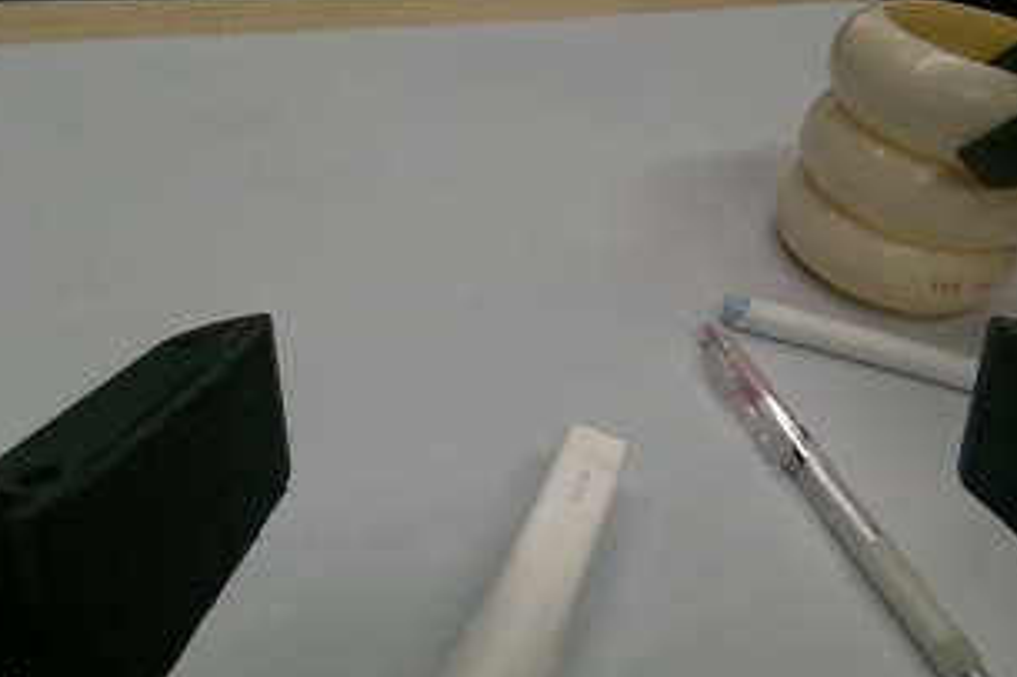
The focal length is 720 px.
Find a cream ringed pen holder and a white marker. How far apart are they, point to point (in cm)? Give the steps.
Cream ringed pen holder: pixel (891, 225), depth ≈ 26.4 cm
White marker: pixel (751, 315), depth ≈ 27.2 cm
Offset in the image plane ≈ 5.9 cm
Depth offset = 27.2 - 26.4 = 0.8 cm
Total distance = √(offset in the image plane² + depth offset²) = √(5.9² + 0.8²) = 6.0 cm
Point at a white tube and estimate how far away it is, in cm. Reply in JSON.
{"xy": [501, 671], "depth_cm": 15.1}
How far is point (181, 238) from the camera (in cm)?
25.8
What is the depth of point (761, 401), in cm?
24.4
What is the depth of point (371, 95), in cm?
35.5
